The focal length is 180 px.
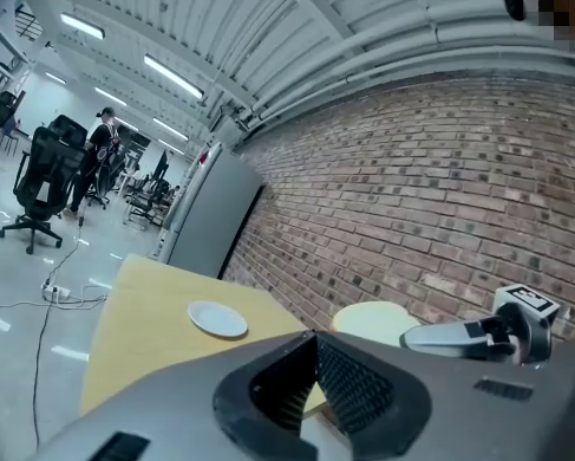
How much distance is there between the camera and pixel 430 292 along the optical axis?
0.504m

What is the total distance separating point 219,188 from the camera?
1.614 meters

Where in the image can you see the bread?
[371,322]

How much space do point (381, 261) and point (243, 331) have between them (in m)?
0.607

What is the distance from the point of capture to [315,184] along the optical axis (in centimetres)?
125.2

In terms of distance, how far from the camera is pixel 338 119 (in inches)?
55.61

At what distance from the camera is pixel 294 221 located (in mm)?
1273

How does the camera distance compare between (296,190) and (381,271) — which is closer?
(381,271)

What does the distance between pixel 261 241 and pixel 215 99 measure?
353.9cm

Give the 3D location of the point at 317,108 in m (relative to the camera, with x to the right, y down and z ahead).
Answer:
(0.306, -1.448, 1.866)

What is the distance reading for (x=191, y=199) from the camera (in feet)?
4.958

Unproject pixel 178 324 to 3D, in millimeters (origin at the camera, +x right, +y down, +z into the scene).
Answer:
(-254, 208, 354)

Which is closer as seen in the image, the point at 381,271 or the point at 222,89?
the point at 381,271

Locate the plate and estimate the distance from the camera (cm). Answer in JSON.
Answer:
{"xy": [219, 318], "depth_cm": 44.3}

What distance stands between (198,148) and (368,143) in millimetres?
5462

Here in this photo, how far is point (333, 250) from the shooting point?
922 mm

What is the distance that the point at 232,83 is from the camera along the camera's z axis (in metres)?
2.483

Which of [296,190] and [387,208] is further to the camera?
[296,190]

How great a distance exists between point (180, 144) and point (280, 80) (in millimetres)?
3965
